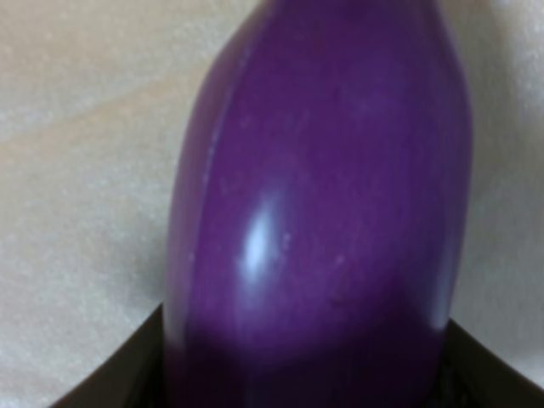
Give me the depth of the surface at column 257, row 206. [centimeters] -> Around 6.9 centimeters
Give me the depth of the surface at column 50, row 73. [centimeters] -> Around 10.3 centimeters
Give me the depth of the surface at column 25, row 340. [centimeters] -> Around 13.1 centimeters
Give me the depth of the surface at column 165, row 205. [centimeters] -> Around 11.6 centimeters
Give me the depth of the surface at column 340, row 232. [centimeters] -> Around 6.9 centimeters
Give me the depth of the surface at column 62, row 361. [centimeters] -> Around 13.3 centimeters
